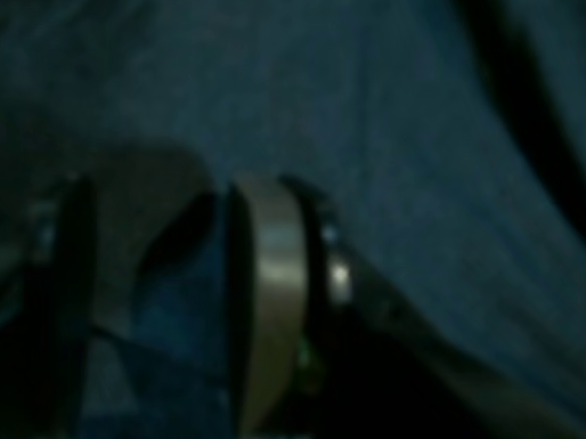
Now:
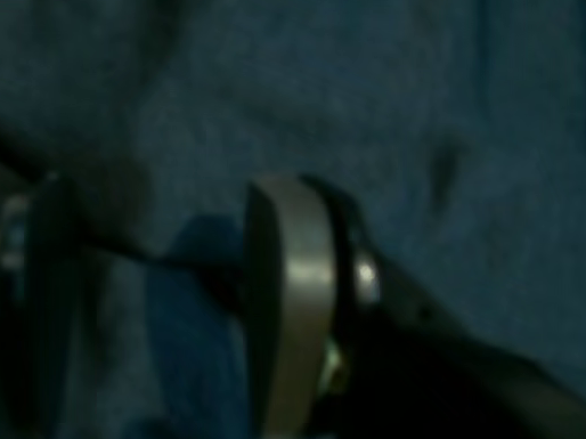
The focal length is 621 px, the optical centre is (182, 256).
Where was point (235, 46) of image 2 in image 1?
[420, 104]
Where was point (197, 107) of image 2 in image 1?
[380, 153]
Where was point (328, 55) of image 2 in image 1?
[496, 126]
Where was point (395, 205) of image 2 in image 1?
[535, 269]
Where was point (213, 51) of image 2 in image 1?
[401, 106]
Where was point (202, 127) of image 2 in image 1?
[381, 171]
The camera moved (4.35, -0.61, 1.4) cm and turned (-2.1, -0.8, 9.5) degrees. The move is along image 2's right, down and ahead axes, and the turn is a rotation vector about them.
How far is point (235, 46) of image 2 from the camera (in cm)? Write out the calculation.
Match in image 1: (420, 104)
Lens distortion: small
Corrected for the turn = (420, 104) rotated by (2.1, 0.8, -9.5) degrees = (402, 40)
Disparity in x = 402 - 235 = 167 px
Pixels from centre = 402 - 182 = 220 px
Depth = (focal length × move right - pixels from centre × move ahead) / disparity = (621 × 4.35 - 220 × 1.4) / 167 = (2701.35 - 308) / 167 = 2393.35 / 167 = 14.3 cm
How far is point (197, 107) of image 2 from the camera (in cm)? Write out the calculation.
Match in image 1: (380, 153)
Lens distortion: small
Corrected for the turn = (380, 153) rotated by (2.1, 0.8, -9.5) degrees = (369, 97)
Disparity in x = 369 - 197 = 172 px
Pixels from centre = 369 - 182 = 187 px
Depth = (focal length × move right - pixels from centre × move ahead) / disparity = (621 × 4.35 - 187 × 1.4) / 172 = (2701.35 - 261.8) / 172 = 2439.55 / 172 = 14.2 cm
